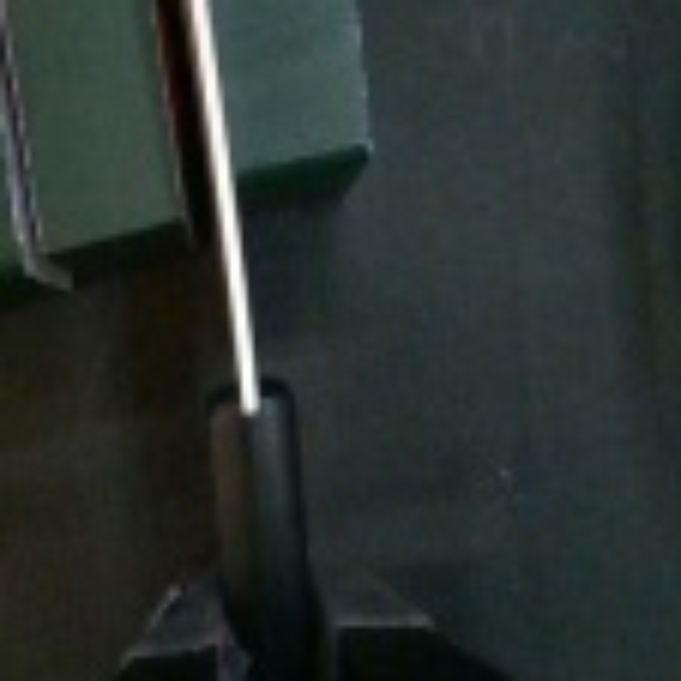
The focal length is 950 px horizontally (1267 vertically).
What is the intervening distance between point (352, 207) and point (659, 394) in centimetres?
6.5

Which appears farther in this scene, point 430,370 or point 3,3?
point 430,370

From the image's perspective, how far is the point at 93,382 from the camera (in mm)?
180

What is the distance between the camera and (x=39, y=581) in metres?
0.177

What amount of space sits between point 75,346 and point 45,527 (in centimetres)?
2.7

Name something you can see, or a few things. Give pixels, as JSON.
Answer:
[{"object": "thin shiny metal-looking blade", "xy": [201, 93]}]

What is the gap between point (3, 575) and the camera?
0.580 feet

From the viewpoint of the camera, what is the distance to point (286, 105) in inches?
5.45

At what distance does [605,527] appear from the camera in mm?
187

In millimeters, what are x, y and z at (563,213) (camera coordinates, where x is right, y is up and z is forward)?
(42, 17, 189)

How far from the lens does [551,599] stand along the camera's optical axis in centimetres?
18.6

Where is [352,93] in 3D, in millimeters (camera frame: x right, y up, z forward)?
(1, 26, 140)

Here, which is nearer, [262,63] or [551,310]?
[262,63]

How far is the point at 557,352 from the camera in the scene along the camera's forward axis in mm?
188

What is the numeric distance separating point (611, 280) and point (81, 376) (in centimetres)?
10.2

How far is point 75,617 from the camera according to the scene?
6.99 inches

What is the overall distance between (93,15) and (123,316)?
0.053m
